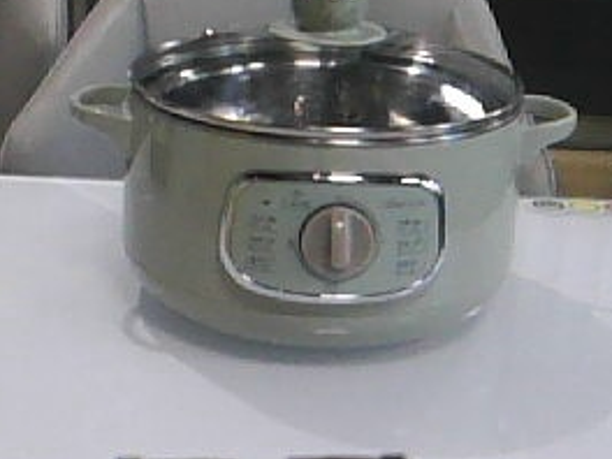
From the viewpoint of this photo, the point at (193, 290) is 0.640 m away.
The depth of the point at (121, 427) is 0.579 m.
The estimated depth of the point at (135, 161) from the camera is 0.660 m.
